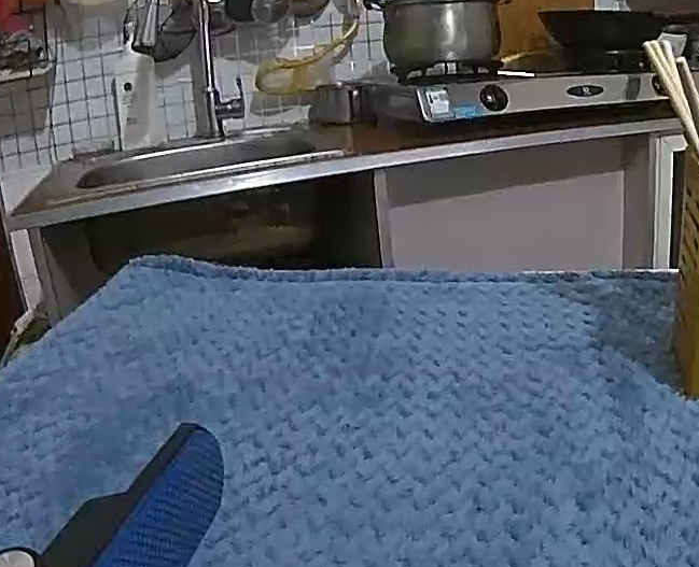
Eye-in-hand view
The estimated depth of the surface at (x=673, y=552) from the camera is twenty-three centimetres.
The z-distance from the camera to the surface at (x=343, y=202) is one hundred seventeen centimetres.
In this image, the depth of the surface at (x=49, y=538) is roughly twenty-nine centimetres.
